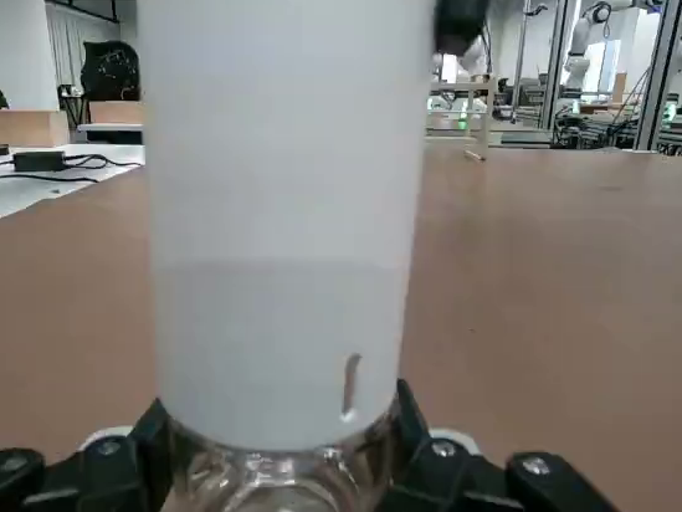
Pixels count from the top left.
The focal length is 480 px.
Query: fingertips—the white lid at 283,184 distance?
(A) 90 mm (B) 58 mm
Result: (A) 90 mm
